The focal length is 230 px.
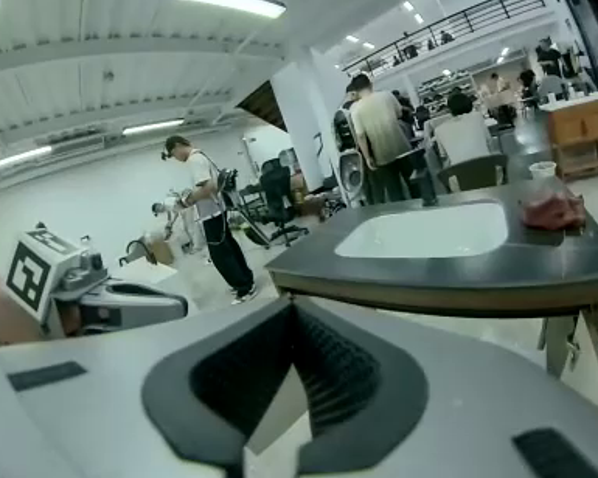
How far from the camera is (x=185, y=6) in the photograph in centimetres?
139.8

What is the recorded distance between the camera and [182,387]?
2.20 inches

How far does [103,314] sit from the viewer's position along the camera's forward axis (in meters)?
0.19

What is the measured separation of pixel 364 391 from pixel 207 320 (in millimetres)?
62

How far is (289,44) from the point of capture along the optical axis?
264.0 centimetres

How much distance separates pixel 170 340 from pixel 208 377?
1.9 centimetres

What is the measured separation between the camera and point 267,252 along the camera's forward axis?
277.0 centimetres

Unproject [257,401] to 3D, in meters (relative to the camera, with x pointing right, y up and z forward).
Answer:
(-0.017, -0.069, 0.092)

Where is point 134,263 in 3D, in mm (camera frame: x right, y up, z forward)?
(-1606, -294, 2059)

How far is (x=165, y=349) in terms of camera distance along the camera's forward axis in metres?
0.07

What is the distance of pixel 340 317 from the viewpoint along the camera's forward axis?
0.09 metres

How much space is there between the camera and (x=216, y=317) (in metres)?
0.09

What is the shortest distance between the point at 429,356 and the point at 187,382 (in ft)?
0.23

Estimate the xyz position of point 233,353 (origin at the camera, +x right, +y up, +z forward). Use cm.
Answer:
(-2.2, -4.0, 7.9)

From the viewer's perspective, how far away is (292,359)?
4.45 inches
